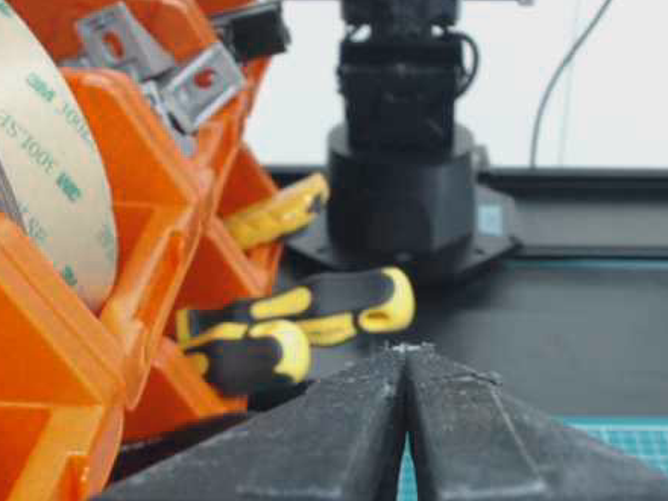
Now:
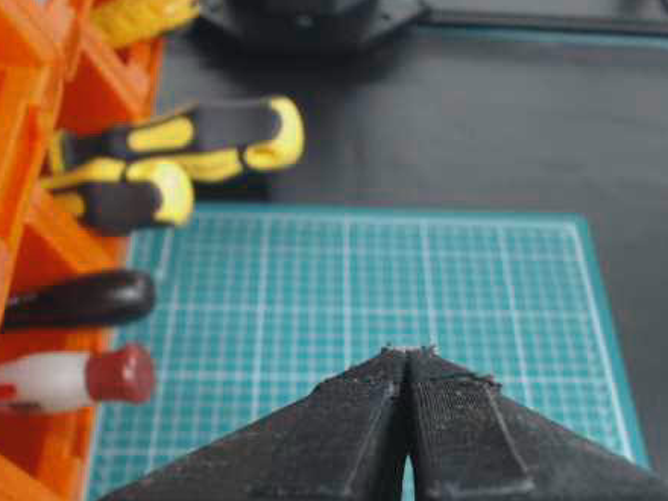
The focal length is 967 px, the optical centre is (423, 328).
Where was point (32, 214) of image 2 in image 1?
[163, 360]
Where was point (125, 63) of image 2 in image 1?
[247, 256]
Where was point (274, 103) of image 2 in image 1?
[386, 271]
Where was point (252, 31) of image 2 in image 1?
[357, 266]
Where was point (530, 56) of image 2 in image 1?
[620, 282]
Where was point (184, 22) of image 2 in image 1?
[300, 229]
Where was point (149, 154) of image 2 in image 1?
[270, 318]
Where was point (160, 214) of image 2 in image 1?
[279, 368]
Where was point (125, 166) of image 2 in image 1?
[248, 327]
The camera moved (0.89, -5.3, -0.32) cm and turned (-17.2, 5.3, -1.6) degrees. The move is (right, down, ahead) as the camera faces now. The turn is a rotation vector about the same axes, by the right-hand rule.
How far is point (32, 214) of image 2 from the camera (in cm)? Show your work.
In image 1: (163, 360)
Lens distortion: small
Without the rotation = (163, 360) rotated by (17.2, -5.3, 1.6) degrees = (55, 50)
Shift in y = 50 - 214 = -164 px
Pixels from centre = 50 - 328 = -278 px
Depth = (focal length * move down - pixels from centre * move ahead) / shift = (967 * (-5.3) - (-278) * (-0.32)) / (-164) = (-5125.1 - 88.96) / (-164) = -5214.06 / (-164) = 31.8 cm
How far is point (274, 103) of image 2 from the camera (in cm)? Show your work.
In image 1: (386, 271)
Lens distortion: small
Without the rotation = (386, 271) rotated by (17.2, -5.3, 1.6) degrees = (296, -39)
Shift in y = -39 - 103 = -142 px
Pixels from centre = -39 - 328 = -367 px
Depth = (focal length * move down - pixels from centre * move ahead) / shift = (967 * (-5.3) - (-367) * (-0.32)) / (-142) = (-5125.1 - 117.44) / (-142) = -5242.54 / (-142) = 36.9 cm
